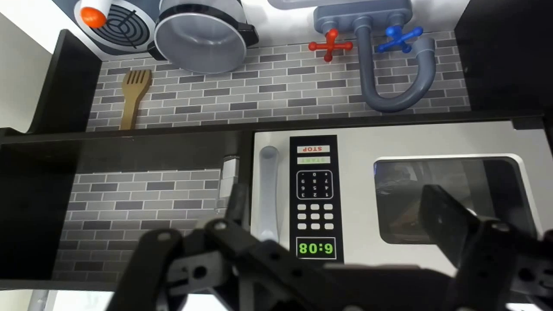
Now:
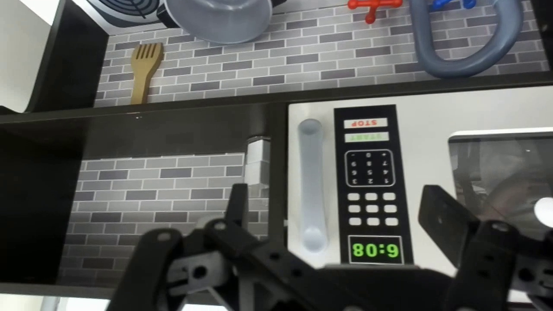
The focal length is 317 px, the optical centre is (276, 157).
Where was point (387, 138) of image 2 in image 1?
[329, 161]
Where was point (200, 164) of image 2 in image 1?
[182, 178]
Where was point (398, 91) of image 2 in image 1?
[339, 124]
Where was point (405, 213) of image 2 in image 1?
[339, 219]
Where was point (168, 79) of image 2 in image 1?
[155, 102]
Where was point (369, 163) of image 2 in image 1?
[314, 181]
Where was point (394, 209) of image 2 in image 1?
[331, 216]
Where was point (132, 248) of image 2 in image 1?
[121, 252]
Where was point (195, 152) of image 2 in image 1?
[178, 167]
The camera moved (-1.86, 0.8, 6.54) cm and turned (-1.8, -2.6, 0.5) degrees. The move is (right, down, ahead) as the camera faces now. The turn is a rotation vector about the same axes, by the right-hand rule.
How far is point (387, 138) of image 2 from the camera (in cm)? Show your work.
Match in image 1: (329, 161)
Lens distortion: small
Without the rotation = (329, 161) rotated by (1.8, 2.6, -0.5) degrees = (344, 151)
Disparity in x = 344 - 387 = -43 px
Pixels from centre = 344 - 276 = 68 px
Depth = (focal length × move right - pixels from centre × move ahead) / disparity = (317 × (-1.86) - 68 × 6.54) / (-43) = (-589.62 - 444.72) / (-43) = -1034.34 / (-43) = 24.1 cm
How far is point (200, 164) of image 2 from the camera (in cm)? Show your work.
Match in image 1: (182, 178)
Lens distortion: small
Without the rotation = (182, 178) rotated by (1.8, 2.6, -0.5) degrees = (198, 169)
Disparity in y = 169 - 164 = 5 px, too small to triangulate
Estimated depth ≈ 40.0 cm
